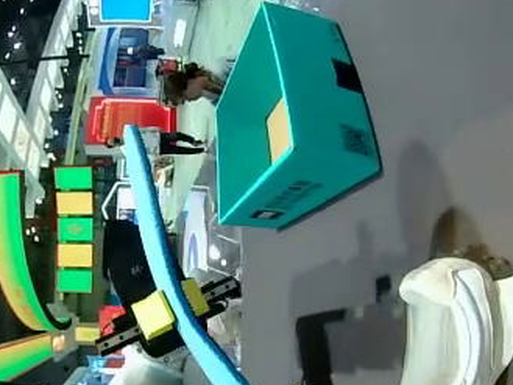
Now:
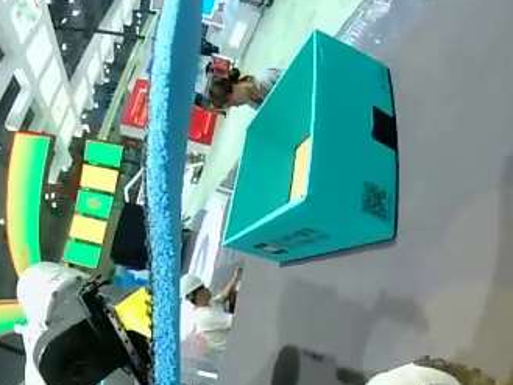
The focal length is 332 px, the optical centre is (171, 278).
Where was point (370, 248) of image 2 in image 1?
[361, 186]
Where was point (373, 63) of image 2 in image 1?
[322, 21]
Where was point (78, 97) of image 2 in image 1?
[37, 127]
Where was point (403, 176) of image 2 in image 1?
[374, 115]
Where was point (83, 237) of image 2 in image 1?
[72, 264]
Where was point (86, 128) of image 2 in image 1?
[51, 157]
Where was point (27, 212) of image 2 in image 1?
[12, 251]
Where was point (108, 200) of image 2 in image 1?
[88, 222]
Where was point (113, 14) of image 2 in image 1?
[53, 39]
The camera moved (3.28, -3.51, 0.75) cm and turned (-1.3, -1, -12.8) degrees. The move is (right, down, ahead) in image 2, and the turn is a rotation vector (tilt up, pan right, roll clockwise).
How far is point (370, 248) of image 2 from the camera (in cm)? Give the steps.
In image 1: (361, 186)
Lens distortion: too large to triangulate
Depth by eye ≈ 39.2 cm
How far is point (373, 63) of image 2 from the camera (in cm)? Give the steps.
In image 1: (322, 21)
Lens distortion: too large to triangulate
Depth by eye ≈ 36.0 cm
